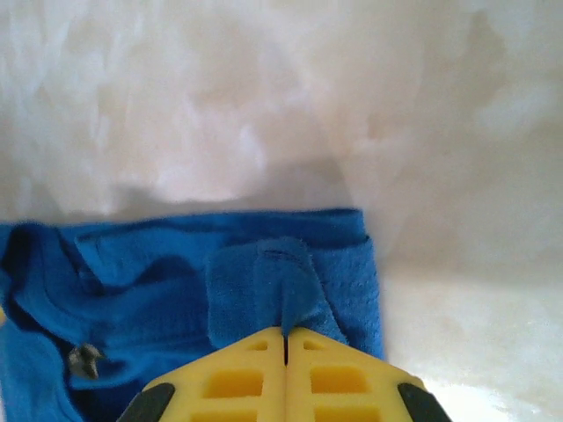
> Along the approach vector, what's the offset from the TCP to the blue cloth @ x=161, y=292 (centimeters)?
about 4.3 cm
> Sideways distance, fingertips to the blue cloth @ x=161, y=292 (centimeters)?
left 4.9 cm
